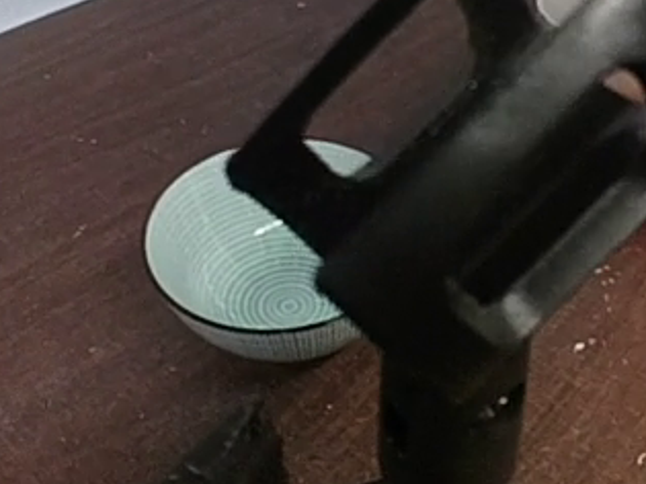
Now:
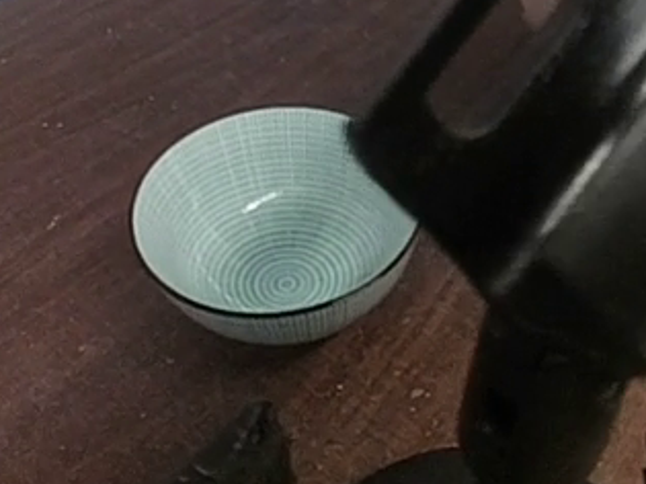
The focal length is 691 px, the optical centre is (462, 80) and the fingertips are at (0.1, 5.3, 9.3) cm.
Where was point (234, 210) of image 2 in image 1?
[246, 233]
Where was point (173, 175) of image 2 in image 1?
[189, 196]
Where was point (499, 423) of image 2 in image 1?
[396, 435]
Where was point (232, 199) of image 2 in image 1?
[245, 223]
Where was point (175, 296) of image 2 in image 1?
[179, 309]
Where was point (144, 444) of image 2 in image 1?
[140, 442]
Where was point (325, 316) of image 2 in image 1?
[319, 337]
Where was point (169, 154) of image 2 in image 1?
[185, 177]
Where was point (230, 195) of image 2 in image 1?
[243, 219]
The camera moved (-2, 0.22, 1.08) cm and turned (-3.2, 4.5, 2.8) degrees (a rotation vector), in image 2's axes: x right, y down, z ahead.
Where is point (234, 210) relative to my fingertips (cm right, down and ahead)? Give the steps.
Same point in image 1: (246, 233)
Lens distortion: large, but it mostly cancels out here
Without the rotation = (246, 233) rotated by (3.2, -4.5, -2.8) degrees = (195, 208)
Shift in x = 195 − 234 = -39 px
Pixels from centre = 195 − 462 = -267 px
Depth = (focal length × move right − pixels from centre × move ahead) / shift = (691 × (-2) − (-267) × 1.08) / (-39) = (-1382 − (-288.36)) / (-39) = -1093.64 / (-39) = 28.0 cm
Right of the camera ≈ -9.6 cm
Down from the camera ≈ 5.5 cm
From the fingertips = (right, down, depth) − fingertips = (-9.6, 5.5, 28.0) − (0.1, 5.3, 9.3) = (-9.7, 0.2, 18.7) cm
Between the fingers? no
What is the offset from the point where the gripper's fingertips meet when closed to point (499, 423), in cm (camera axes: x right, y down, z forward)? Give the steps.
Same point in image 1: (396, 435)
Lens distortion: large, but it mostly cancels out here
Without the rotation = (396, 435) rotated by (3.2, -4.5, -2.8) degrees = (360, 395)
Shift in x = 360 − 499 = -139 px
Pixels from centre = 360 − 462 = -102 px
Depth = (focal length × move right − pixels from centre × move ahead) / shift = (691 × (-2) − (-102) × 1.08) / (-139) = (-1382 − (-110.16)) / (-139) = -1271.84 / (-139) = 9.1 cm
Right of the camera ≈ 0.5 cm
Down from the camera ≈ 5.0 cm
From the fingertips = (right, down, depth) − fingertips = (0.5, 5.0, 9.1) − (0.1, 5.3, 9.3) = (0.4, -0.3, -0.2) cm
Between the fingers? yes
